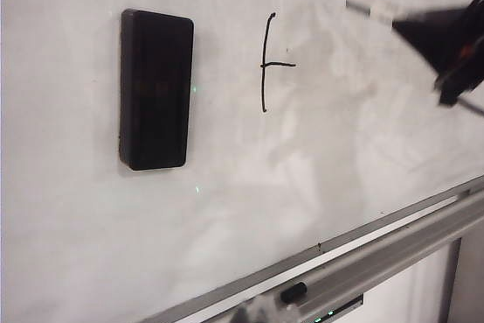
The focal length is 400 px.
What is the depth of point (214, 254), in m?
0.438
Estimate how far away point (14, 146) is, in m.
0.291
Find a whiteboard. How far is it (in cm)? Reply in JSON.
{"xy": [109, 243], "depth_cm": 35.9}
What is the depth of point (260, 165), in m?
0.440
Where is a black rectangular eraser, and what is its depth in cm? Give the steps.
Position in the image: (155, 41)
Endpoints: (150, 168), (158, 13)
Apparent size = √((158 − 150)² + (168 − 13)²) = 155 px
Actual size ≈ 12.4 cm
Depth = focal length × actual size ÷ apparent size = 400 × 12.4 ÷ 155 = 32.0 cm
